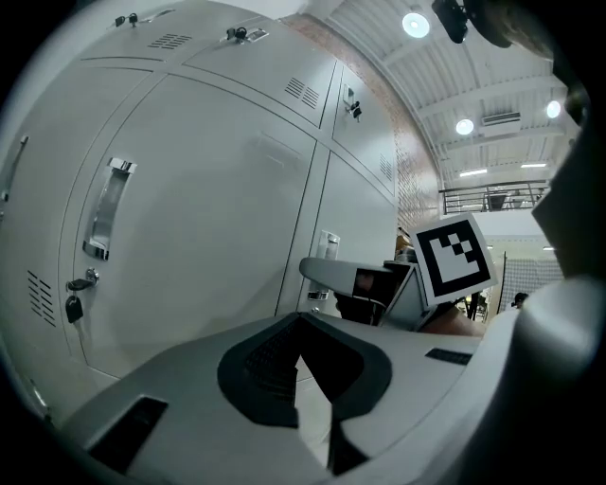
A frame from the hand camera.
### Is the surface at column 343, row 148 less than 10 cm away from where the picture was taken?
No.

### How far does the surface at column 273, row 216 lie from the point of view of this shot in centimetres? Roughly is fine.
18 cm.

### Report the depth value at the surface at column 271, row 310. Report lengths in centimetres. Roughly is fine.
17 cm.

### Estimate, in the real 3D scene, the distance from the surface at column 271, row 310 to the surface at column 420, row 278. Report lengths in centimetres. Roughly is fine.
17 cm.

### Tell me the distance from the viewpoint to the surface at column 337, row 277. Report lengths in centimetres. Roughly is fine.
13 cm.

### How much distance separates the camera from the surface at column 422, row 182 in centimetres? Roughly is fine.
212 cm.

